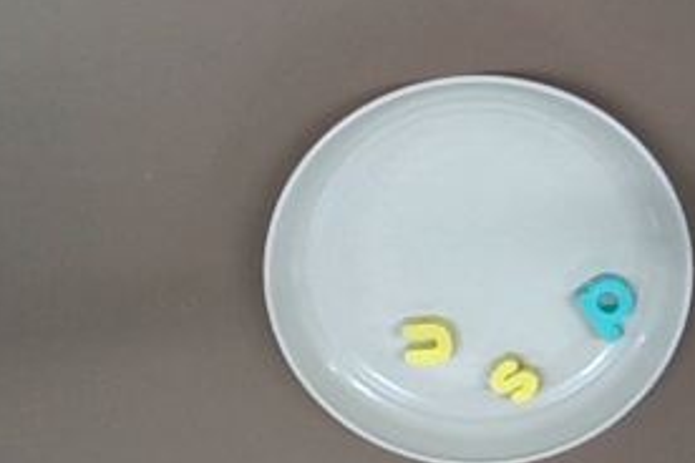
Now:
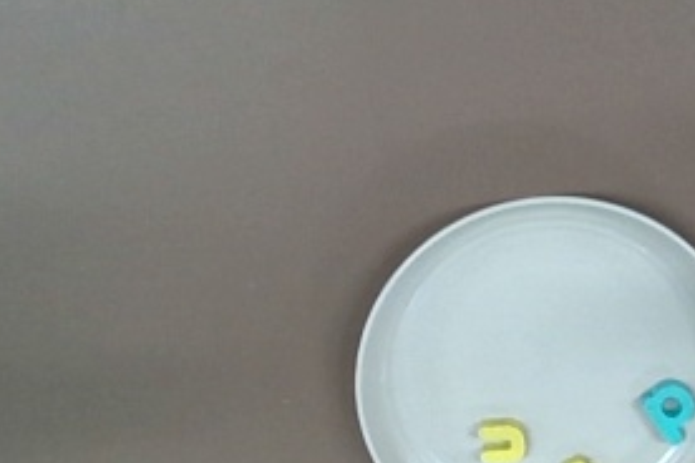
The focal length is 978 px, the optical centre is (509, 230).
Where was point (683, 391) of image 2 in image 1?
[621, 285]
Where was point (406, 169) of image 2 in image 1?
[312, 45]
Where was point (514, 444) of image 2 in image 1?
[441, 342]
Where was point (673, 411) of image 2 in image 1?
[610, 307]
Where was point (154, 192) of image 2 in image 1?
[31, 73]
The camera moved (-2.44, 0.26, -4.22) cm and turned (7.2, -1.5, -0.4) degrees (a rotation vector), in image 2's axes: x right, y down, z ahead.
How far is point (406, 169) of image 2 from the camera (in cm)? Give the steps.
Same point in image 1: (312, 45)
Lens distortion: small
With the camera's turn undone = (312, 45) rotated by (-7.2, 1.5, 0.4) degrees = (342, 169)
Disparity in x = 342 - 406 = -64 px
Pixels from centre = 342 - 509 = -167 px
Depth = (focal length * move right - pixels from centre * move ahead) / disparity = (978 * (-2.44) - (-167) * (-4.22)) / (-64) = (-2386.32 - 704.74) / (-64) = -3091.06 / (-64) = 48.3 cm
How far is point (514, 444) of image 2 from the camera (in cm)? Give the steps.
Same point in image 1: (441, 342)
Lens distortion: small
With the camera's turn undone = (441, 342) rotated by (-7.2, 1.5, 0.4) degrees = (464, 468)
Disparity in x = 464 - 514 = -50 px
Pixels from centre = 464 - 509 = -45 px
Depth = (focal length * move right - pixels from centre * move ahead) / disparity = (978 * (-2.44) - (-45) * (-4.22)) / (-50) = (-2386.32 - 189.9) / (-50) = -2576.22 / (-50) = 51.5 cm
